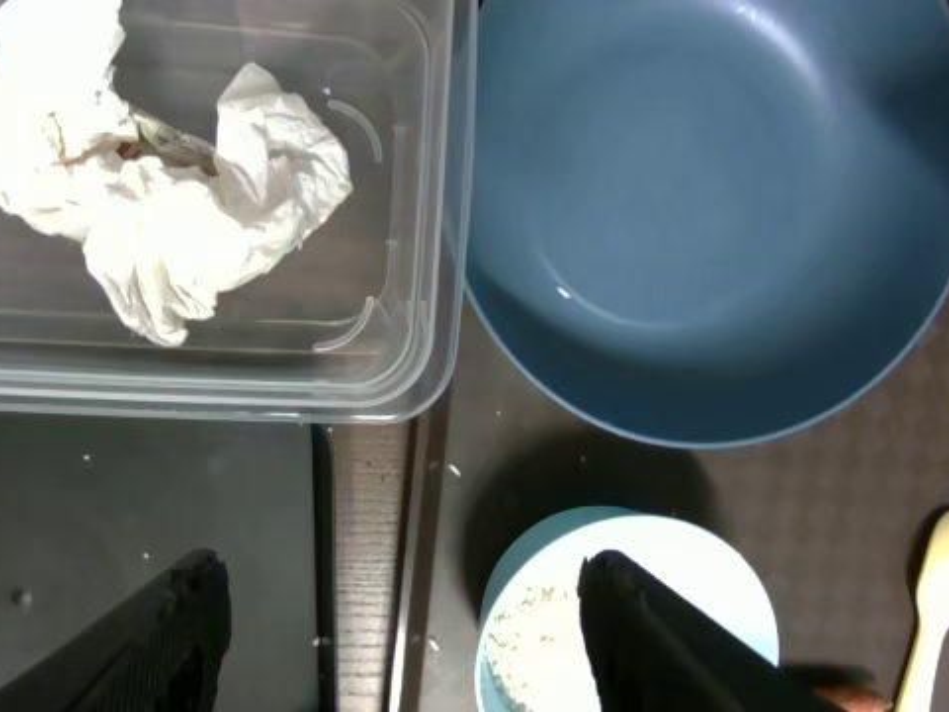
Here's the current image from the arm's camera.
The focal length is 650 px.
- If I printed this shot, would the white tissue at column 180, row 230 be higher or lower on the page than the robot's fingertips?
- higher
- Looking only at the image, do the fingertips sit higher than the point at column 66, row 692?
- yes
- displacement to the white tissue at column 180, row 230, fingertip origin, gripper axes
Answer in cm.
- left 7.0 cm, up 1.9 cm and forward 13.0 cm
